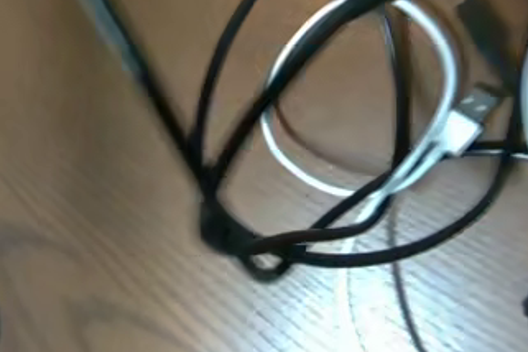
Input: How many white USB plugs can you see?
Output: I can see one white USB plug.
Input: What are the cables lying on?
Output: A brown wood-grain surface
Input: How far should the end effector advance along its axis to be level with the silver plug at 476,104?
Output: 0.12 m.
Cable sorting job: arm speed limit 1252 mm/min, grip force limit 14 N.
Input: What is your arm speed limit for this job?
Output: 1252 mm/min
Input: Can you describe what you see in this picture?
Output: A blurry close-up shows tangled black and white cables, including a white USB plug, on a brown wood-grain surface.
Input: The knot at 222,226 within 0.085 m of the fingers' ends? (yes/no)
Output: No.
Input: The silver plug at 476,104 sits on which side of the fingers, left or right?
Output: Right.
